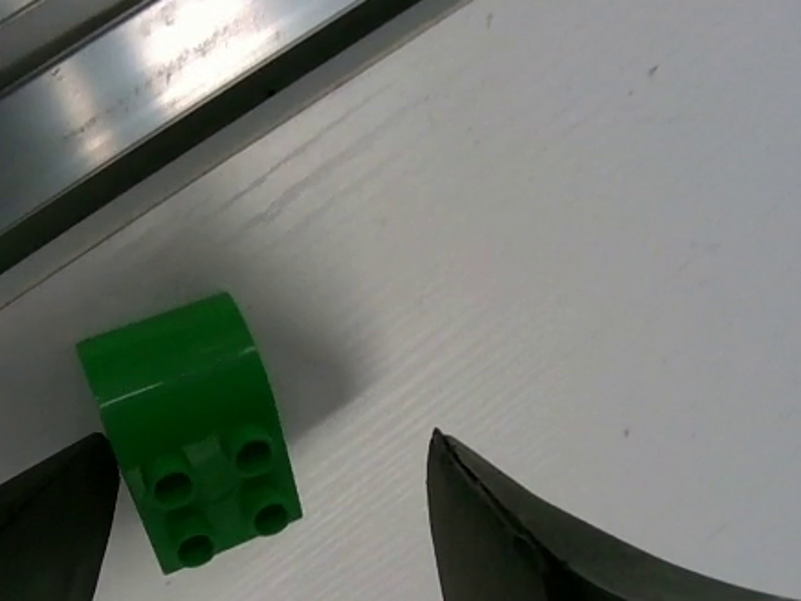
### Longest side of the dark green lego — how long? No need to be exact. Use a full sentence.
The real-world length of the dark green lego comes to approximately 2 inches.

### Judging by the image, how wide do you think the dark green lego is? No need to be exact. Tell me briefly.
The dark green lego measures 1 inch across.

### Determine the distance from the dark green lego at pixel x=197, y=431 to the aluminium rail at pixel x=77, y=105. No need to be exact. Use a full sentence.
Measured in 3D, the distance from the dark green lego to the aluminium rail is 2 inches.

